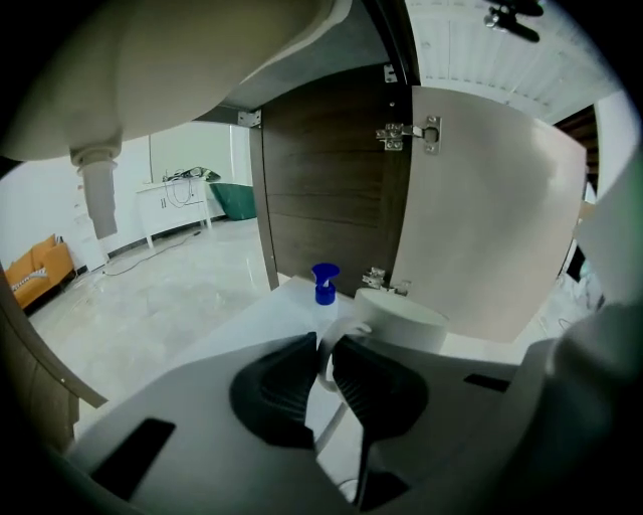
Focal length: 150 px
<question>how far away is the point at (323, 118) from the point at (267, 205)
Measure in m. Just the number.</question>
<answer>0.290</answer>
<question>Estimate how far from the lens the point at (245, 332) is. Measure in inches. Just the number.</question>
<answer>11.3</answer>
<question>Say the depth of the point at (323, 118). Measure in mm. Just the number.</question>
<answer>255</answer>
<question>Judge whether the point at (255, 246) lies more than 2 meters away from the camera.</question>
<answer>No</answer>
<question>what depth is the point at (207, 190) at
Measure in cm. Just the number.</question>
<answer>217.8</answer>
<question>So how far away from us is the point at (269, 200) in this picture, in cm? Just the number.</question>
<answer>43.3</answer>
